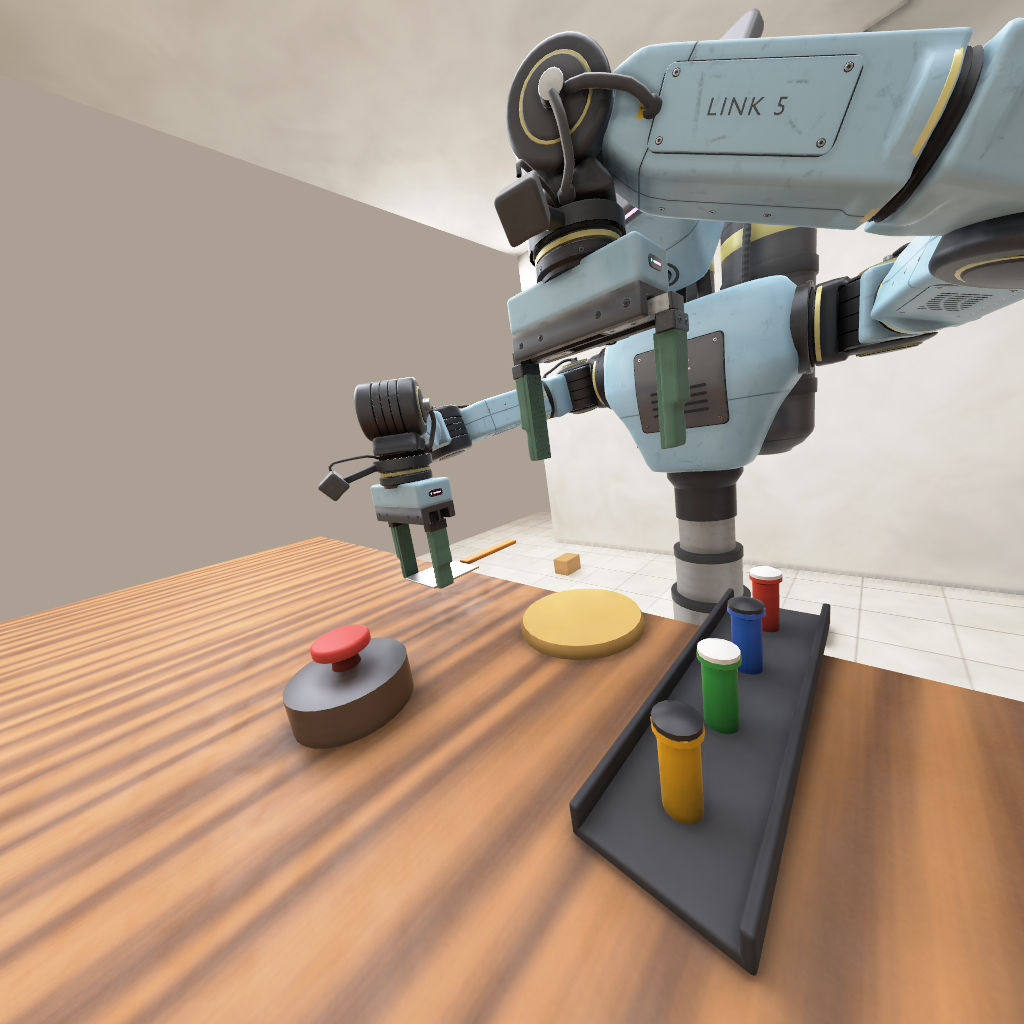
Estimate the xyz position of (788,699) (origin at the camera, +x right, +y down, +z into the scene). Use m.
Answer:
(0.206, 0.140, 0.270)

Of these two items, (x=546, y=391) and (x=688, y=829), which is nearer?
(x=688, y=829)

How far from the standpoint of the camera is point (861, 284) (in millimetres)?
426

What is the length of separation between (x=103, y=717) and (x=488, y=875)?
47.4 centimetres

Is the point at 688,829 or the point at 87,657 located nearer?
the point at 688,829

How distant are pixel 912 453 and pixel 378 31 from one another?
3050mm

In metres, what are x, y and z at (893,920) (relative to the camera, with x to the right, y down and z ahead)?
(0.165, 0.176, 0.156)

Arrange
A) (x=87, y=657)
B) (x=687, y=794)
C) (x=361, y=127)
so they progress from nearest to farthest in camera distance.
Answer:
1. (x=687, y=794)
2. (x=87, y=657)
3. (x=361, y=127)

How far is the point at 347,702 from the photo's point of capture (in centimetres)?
29.9

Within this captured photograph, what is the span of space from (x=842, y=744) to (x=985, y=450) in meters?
2.549

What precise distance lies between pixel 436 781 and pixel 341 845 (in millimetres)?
63

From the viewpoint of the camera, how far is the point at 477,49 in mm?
1499

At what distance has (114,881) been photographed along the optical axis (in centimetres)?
22.1

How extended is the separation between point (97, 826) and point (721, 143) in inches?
23.92

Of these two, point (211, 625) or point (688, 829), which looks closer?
point (688, 829)

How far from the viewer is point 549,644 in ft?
1.246

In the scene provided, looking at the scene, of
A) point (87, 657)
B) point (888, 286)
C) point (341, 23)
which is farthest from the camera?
point (341, 23)

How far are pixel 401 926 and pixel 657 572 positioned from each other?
8.873 ft

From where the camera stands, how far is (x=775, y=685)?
11.21 inches

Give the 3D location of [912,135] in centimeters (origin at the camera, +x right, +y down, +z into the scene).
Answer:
(19.9, -18.7, 18.0)

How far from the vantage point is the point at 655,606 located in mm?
2160

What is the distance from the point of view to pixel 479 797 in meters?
0.239

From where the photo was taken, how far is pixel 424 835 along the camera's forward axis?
22.1cm
